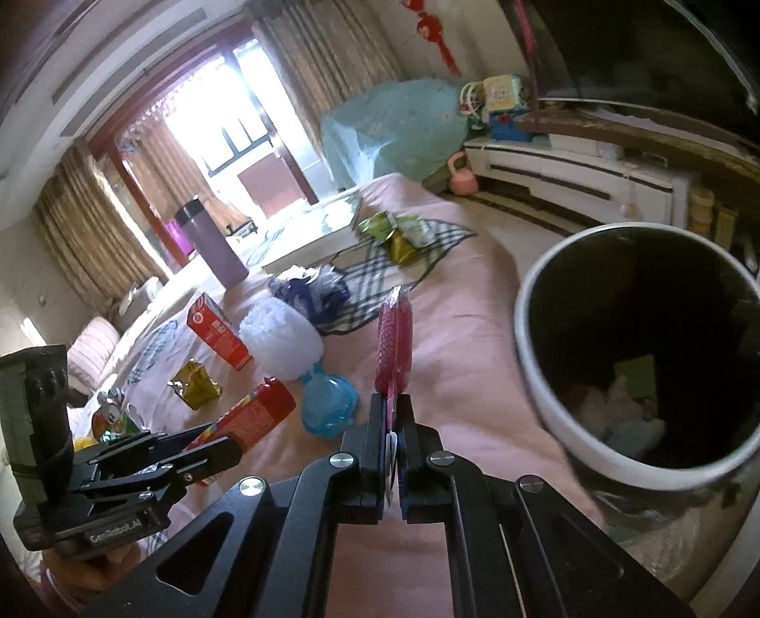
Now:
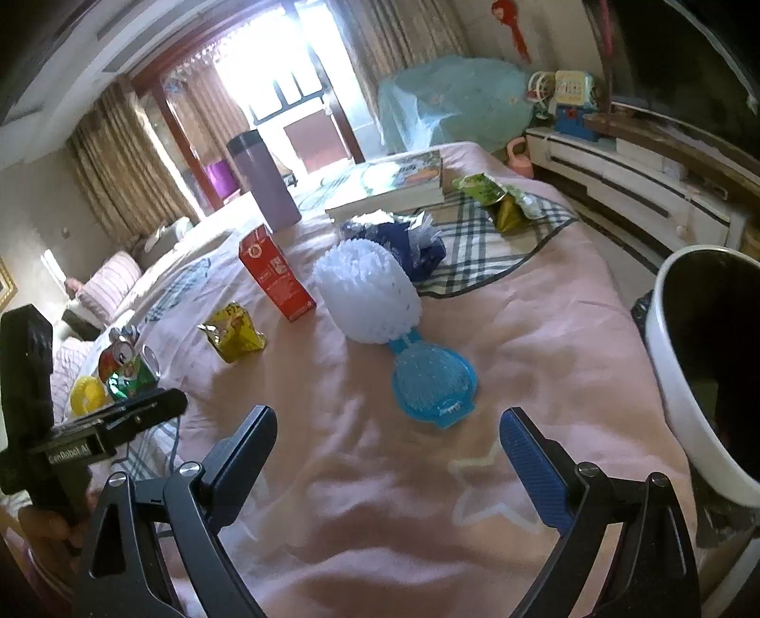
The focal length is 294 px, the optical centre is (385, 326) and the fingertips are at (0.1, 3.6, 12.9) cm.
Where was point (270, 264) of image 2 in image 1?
[211, 326]
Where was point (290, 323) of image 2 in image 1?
[237, 371]
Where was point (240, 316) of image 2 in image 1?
[197, 371]
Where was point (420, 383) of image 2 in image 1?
[315, 407]
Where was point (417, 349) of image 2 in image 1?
[317, 380]
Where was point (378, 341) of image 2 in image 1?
[292, 378]
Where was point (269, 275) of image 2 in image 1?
[213, 335]
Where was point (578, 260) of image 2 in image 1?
[459, 277]
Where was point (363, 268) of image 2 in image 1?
[266, 324]
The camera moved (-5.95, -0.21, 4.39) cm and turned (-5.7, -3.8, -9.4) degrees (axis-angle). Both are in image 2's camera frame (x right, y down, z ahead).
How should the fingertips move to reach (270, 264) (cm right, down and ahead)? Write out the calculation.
Same point in image 1: (211, 326)
Lens distortion: too large to triangulate
Depth ≈ 22.7 cm
Right of the camera ≈ -9.7 cm
Down from the camera ≈ -5.2 cm
From the fingertips = (right, down, depth) - fingertips = (-9.7, -5.2, 22.7) - (0.1, 3.6, 12.9) = (-9.8, -8.8, 9.8) cm
Would closing now pinch that exact spot? no
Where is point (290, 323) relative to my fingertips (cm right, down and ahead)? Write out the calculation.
Same point in image 1: (237, 371)
Lens distortion: too large to triangulate
Depth ≈ 25.6 cm
Right of the camera ≈ -8.6 cm
Down from the camera ≈ -0.3 cm
From the fingertips = (right, down, depth) - fingertips = (-8.6, -0.3, 25.6) - (0.1, 3.6, 12.9) = (-8.7, -3.9, 12.7) cm
Would closing now pinch that exact spot? no
